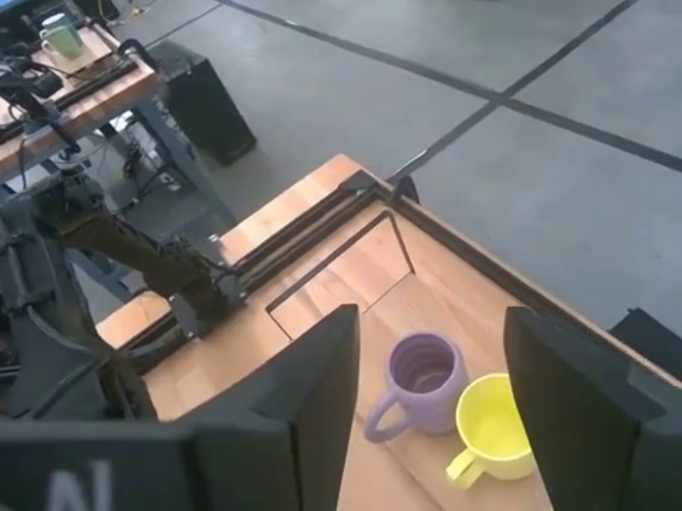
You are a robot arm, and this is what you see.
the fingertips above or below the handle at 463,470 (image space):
Above.
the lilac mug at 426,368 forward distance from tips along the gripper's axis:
36.0 centimetres.
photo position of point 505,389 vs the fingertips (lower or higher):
Lower.
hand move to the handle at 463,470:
6.1 centimetres right / 31.6 centimetres down / 26.6 centimetres forward.
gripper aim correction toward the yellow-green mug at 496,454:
9.7 centimetres right / 31.1 centimetres down.
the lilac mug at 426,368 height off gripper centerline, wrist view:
25.7 centimetres down.
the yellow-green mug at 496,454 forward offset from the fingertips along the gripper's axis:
28.2 centimetres.
